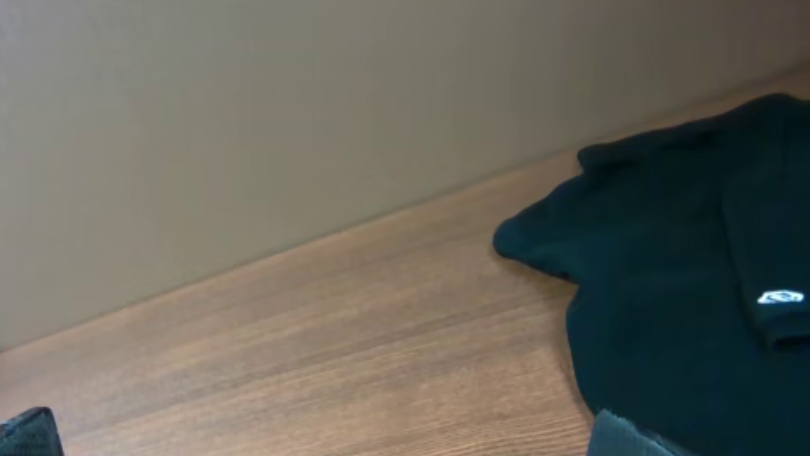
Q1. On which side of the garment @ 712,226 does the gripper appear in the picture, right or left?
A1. left

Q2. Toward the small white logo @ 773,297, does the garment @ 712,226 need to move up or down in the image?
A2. down

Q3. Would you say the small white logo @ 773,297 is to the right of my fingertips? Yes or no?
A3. yes

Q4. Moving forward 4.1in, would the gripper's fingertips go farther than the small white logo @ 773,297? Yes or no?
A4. no

